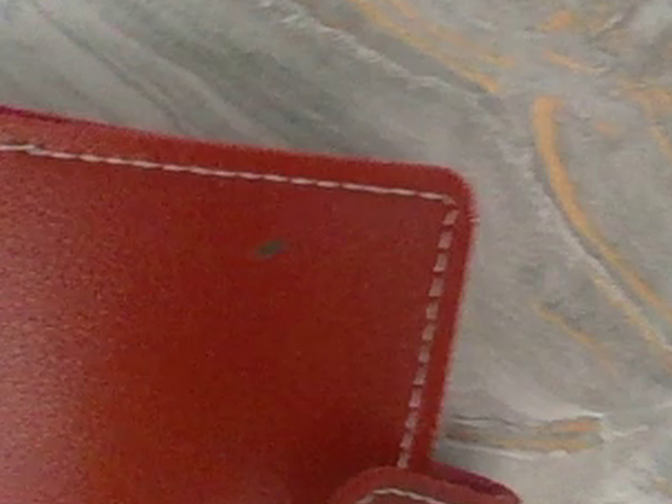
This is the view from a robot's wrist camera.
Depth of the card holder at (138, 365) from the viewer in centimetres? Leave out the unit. 10.1
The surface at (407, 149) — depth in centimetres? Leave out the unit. 12.1
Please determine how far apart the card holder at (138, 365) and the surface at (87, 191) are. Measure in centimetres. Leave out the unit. 2.1
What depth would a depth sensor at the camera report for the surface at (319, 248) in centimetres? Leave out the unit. 10.2
